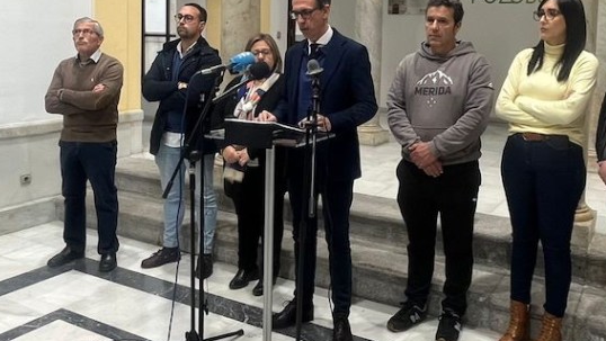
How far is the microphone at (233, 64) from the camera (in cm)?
249.2
